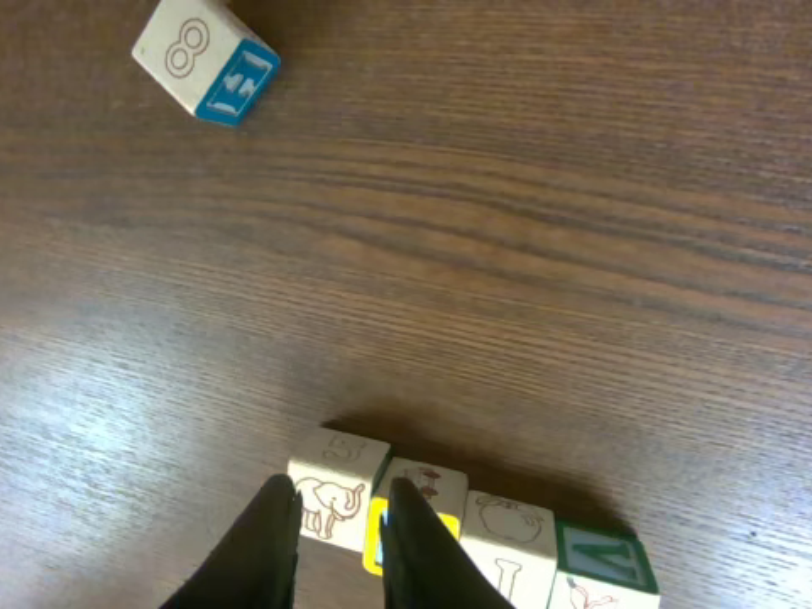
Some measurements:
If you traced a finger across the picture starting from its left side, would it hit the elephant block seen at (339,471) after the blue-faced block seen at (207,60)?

yes

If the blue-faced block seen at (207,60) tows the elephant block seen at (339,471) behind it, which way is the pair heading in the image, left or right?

left

